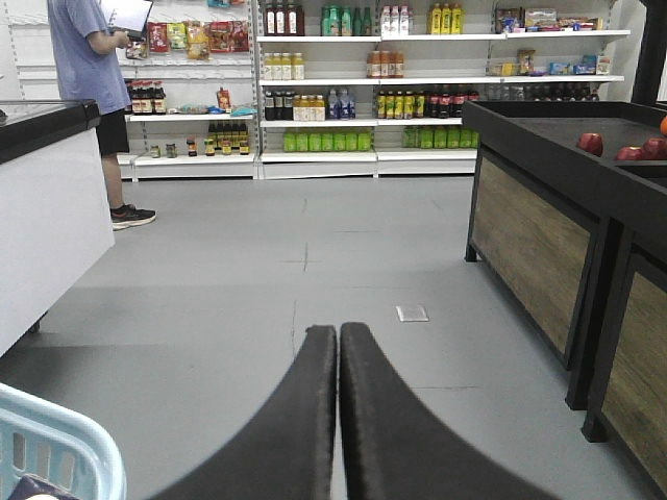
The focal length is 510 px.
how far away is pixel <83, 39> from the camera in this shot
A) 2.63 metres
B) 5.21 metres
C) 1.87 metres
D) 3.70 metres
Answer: A
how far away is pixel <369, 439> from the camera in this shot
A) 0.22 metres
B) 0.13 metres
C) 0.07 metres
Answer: C
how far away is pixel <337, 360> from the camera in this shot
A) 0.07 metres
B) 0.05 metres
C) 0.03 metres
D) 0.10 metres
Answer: D
